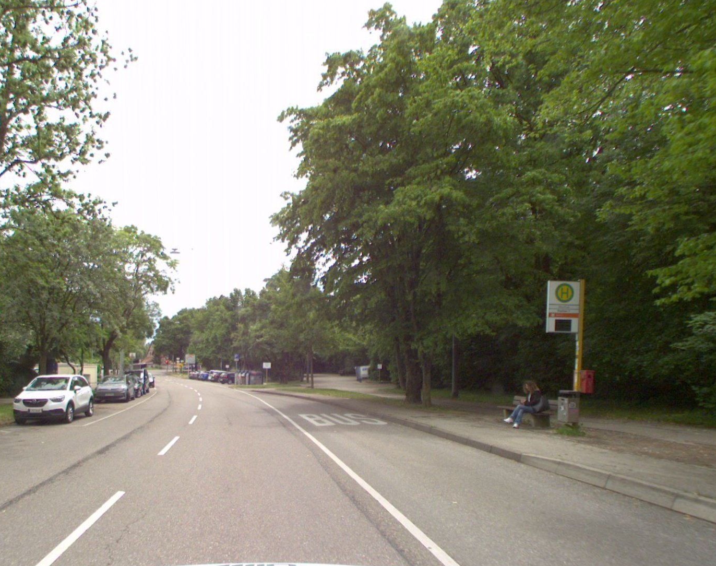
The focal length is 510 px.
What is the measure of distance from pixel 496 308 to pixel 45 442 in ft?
48.2

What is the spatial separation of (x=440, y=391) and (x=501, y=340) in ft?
19.7

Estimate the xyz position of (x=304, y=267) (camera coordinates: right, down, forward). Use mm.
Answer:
(-2650, -699, 24186)

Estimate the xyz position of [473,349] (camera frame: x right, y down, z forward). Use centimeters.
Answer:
(683, 419, 3358)

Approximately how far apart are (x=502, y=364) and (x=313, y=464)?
24.4 m

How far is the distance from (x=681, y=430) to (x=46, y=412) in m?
17.2

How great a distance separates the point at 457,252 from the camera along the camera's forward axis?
21.3 m

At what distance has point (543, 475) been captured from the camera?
776cm

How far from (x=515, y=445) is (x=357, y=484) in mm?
4280

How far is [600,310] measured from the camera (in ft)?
70.7

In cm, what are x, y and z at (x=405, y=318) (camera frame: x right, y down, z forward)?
(186, 158, 2314)

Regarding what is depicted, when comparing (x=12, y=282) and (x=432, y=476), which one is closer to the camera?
(x=432, y=476)

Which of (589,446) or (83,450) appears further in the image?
(589,446)

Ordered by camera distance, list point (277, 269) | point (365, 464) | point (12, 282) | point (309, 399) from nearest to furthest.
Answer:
1. point (365, 464)
2. point (12, 282)
3. point (309, 399)
4. point (277, 269)

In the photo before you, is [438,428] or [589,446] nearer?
[589,446]

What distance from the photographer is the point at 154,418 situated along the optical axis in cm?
1626

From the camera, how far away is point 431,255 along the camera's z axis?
69.1 ft

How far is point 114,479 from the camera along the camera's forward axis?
6.48m

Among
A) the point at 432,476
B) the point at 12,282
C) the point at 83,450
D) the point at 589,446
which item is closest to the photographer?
the point at 432,476

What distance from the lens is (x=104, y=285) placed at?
20239mm

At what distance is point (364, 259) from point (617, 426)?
10022mm

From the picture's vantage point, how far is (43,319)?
66.6 ft

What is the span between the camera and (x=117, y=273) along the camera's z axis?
21335 millimetres
